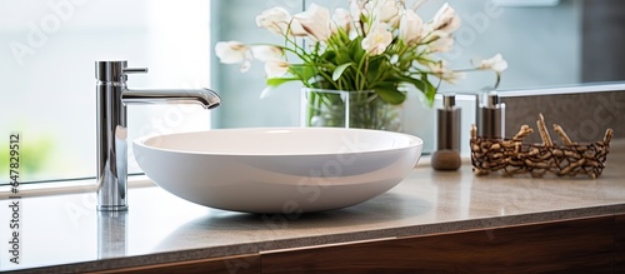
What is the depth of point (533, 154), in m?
2.307
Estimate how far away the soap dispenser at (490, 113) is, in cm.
244.7
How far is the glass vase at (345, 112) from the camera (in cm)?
229.7
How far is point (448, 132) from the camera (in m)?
2.404
